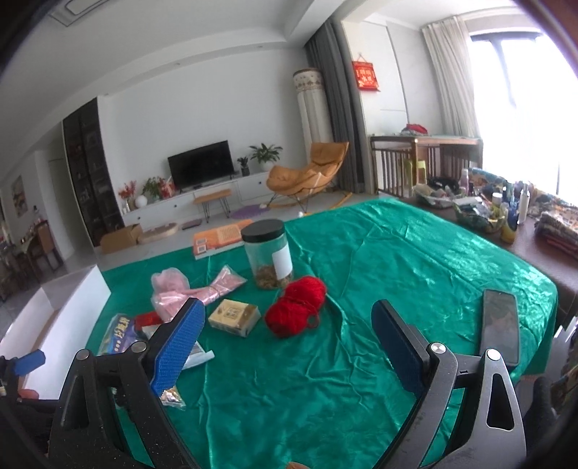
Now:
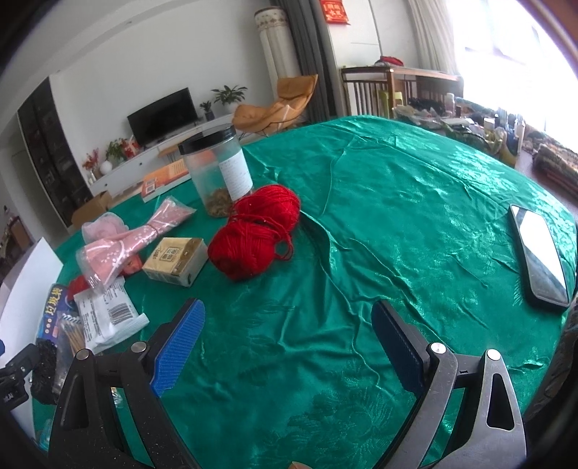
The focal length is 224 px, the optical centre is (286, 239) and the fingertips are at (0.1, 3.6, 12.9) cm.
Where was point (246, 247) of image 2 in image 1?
[291, 318]
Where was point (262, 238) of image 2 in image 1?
[301, 313]
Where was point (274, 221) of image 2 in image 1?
[309, 303]
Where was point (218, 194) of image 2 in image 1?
[264, 270]
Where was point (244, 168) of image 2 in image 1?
[288, 257]
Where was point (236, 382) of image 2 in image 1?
[276, 395]
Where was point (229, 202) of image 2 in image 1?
[275, 280]
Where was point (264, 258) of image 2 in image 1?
[300, 326]
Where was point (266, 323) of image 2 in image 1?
[299, 364]
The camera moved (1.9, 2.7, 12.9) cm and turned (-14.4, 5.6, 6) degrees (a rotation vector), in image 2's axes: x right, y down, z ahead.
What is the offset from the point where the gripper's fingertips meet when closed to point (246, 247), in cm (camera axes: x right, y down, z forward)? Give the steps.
Match in image 1: (291, 318)
Lens distortion: too large to triangulate
Depth ≈ 19.3 cm
Right of the camera = (x - centre x) * depth / focal length = (246 - 286) * 19.3 / 224 = -3.4 cm
Down from the camera = (y - centre y) * depth / focal length = (247 - 239) * 19.3 / 224 = 0.7 cm
Offset = (right, down, depth) - fingertips = (-3.4, 0.7, 19.3) - (0.1, 3.6, 12.9) = (-3.5, -2.9, 6.4) cm
Between the fingers? no
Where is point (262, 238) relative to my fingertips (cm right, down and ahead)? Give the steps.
Match in image 1: (301, 313)
Lens distortion: too large to triangulate
Depth ≈ 20.1 cm
Right of the camera = (x - centre x) * depth / focal length = (262 - 286) * 20.1 / 224 = -2.2 cm
Down from the camera = (y - centre y) * depth / focal length = (238 - 239) * 20.1 / 224 = -0.1 cm
Offset = (right, down, depth) - fingertips = (-2.2, -0.1, 20.1) - (0.1, 3.6, 12.9) = (-2.3, -3.7, 7.2) cm
Between the fingers? no
